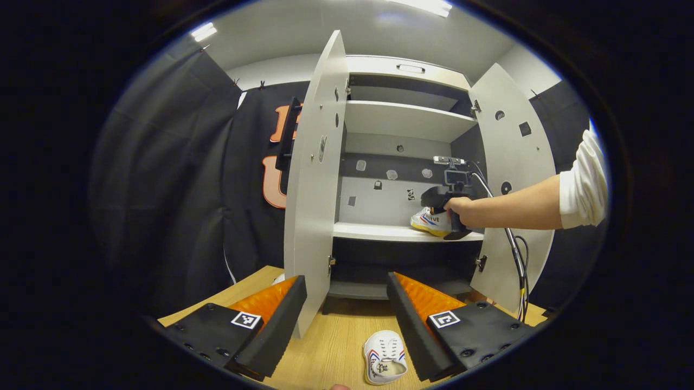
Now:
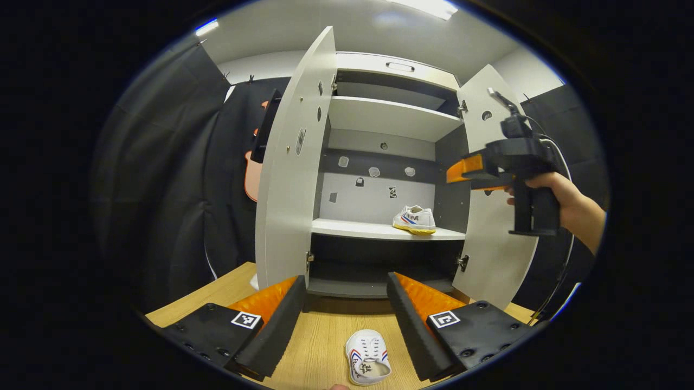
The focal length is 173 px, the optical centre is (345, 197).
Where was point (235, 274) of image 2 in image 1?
[254, 279]
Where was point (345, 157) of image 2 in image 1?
[362, 161]
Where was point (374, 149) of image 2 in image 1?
[391, 152]
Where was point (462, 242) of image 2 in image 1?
[480, 243]
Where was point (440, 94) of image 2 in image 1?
[452, 94]
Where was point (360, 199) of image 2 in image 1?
[379, 202]
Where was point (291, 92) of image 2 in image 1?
[312, 101]
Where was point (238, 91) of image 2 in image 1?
[250, 97]
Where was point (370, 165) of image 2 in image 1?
[387, 168]
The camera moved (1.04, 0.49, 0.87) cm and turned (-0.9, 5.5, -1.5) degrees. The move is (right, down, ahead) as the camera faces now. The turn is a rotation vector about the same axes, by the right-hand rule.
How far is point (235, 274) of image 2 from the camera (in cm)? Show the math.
In image 1: (254, 279)
Lens distortion: too large to triangulate
Depth by eye: about 63.5 cm
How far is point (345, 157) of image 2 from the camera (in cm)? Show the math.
In image 1: (362, 161)
Lens distortion: too large to triangulate
Depth by eye: about 69.6 cm
